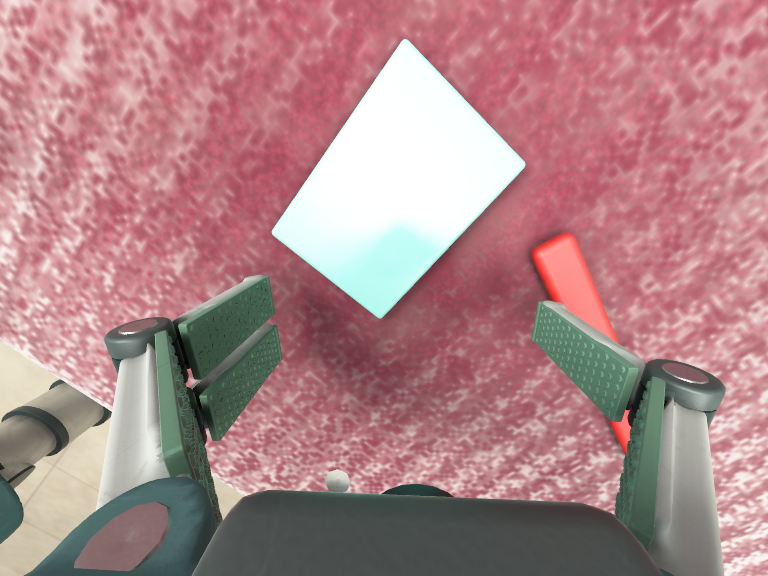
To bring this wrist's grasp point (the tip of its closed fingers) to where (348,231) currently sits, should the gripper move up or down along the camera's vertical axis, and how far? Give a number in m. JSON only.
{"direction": "up", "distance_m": 0.058}

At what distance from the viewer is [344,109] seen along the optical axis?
16.6cm

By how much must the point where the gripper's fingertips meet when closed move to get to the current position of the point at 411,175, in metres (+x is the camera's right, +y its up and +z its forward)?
(0.006, 0.090, -0.005)

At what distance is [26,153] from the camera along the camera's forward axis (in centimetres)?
18.5

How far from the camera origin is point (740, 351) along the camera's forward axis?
0.204 m

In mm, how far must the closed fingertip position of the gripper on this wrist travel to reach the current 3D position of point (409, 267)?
38

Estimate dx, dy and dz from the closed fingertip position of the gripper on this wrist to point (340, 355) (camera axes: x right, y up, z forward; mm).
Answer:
(-47, -35, 50)

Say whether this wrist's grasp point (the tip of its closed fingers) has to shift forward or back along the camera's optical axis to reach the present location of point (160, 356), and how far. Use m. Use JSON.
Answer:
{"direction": "back", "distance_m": 0.090}

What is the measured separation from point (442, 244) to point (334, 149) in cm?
9.0

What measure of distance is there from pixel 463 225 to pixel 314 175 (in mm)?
101

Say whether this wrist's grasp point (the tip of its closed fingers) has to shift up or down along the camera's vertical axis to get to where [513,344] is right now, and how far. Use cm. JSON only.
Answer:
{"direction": "down", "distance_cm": 2.4}

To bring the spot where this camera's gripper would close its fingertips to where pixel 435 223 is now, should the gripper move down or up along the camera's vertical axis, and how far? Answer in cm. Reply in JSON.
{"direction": "up", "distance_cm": 6.3}

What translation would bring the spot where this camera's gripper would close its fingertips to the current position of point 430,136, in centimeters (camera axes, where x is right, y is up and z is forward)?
(1.6, 11.0, -1.3)

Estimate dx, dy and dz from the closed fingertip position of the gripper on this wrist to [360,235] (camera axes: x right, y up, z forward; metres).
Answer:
(-0.027, 0.056, 0.009)

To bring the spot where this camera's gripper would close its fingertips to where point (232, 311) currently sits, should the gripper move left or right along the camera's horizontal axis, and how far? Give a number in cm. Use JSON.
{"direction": "left", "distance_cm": 8.6}

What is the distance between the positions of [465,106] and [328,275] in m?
0.134

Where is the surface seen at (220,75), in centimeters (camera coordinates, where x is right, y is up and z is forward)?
(-9.9, 12.8, 16.4)

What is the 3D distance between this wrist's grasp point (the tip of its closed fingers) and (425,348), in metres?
0.056

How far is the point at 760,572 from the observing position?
0.284 metres

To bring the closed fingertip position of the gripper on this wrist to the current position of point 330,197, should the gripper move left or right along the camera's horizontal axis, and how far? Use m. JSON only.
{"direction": "left", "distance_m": 0.046}
